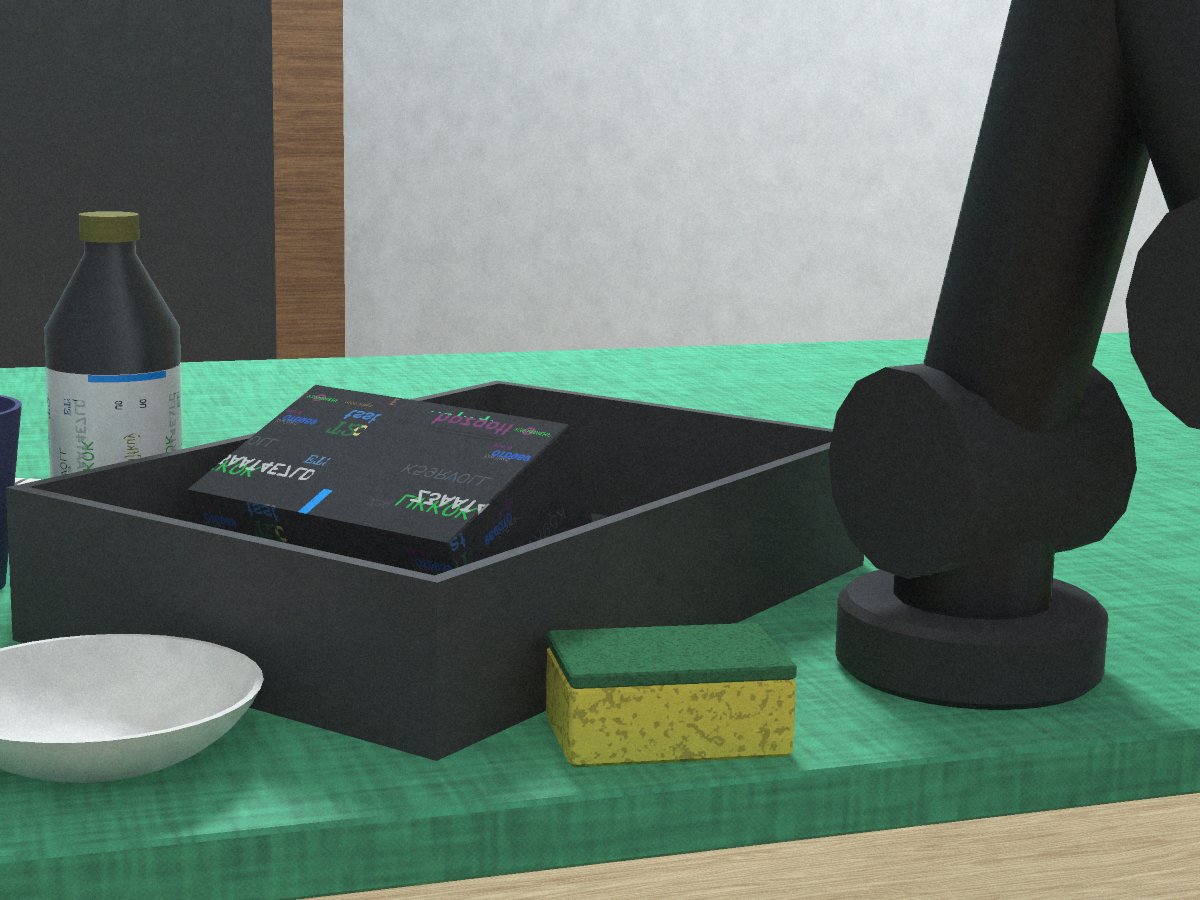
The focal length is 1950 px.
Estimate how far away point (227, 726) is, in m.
0.76
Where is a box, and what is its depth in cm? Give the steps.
Position in the image: (397, 481)
Edge pixels: (226, 457), (590, 513)
Span in the image = sqrt((590 - 226)^2 + (513 - 457)^2) = 368 px
Physical span ≈ 18.5 cm
Depth = focal length * physical span / span in the image = 1950 * 18.5 / 368 = 98.0 cm
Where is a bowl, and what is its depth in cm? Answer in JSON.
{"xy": [117, 704], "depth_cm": 82.6}
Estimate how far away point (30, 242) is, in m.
2.43
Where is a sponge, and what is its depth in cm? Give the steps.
Position in the image: (669, 694)
Edge pixels: (546, 699), (795, 690)
Span in the image = sqrt((795 - 546)^2 + (699 - 690)^2) = 249 px
Physical span ≈ 10.4 cm
Depth = focal length * physical span / span in the image = 1950 * 10.4 / 249 = 81.4 cm
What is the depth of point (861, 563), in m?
1.09
